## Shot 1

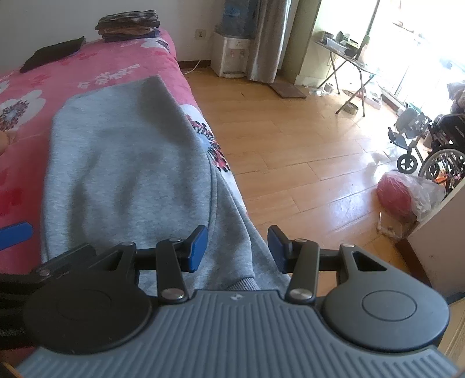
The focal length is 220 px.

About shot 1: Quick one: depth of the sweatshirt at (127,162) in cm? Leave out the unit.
22.5

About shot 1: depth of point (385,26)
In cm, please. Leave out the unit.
136.5

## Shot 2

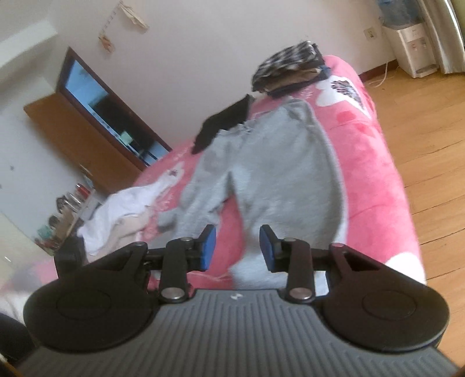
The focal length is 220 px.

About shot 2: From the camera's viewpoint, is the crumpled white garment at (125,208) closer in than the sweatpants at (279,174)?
Nope

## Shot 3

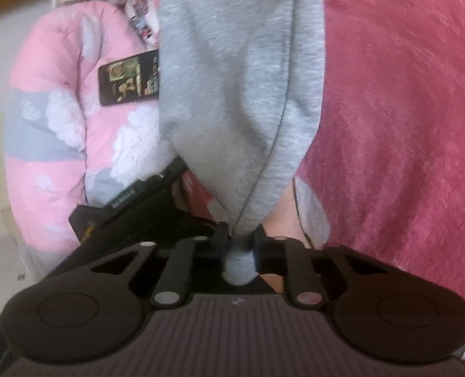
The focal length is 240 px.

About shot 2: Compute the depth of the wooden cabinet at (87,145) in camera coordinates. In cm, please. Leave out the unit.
216.9

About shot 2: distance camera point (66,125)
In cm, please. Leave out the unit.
199.6

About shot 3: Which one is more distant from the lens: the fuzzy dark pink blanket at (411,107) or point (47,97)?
point (47,97)

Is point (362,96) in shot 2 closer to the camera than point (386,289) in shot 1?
Nope

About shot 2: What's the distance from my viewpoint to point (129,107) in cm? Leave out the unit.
202.3

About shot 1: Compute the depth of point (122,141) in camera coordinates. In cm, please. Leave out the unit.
24.8

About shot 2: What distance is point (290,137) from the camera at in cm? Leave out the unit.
49.7

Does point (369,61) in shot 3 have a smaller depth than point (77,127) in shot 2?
Yep

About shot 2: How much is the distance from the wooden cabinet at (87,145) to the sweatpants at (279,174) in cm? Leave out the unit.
259.5

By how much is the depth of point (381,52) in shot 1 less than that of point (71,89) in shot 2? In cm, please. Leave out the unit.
47.6

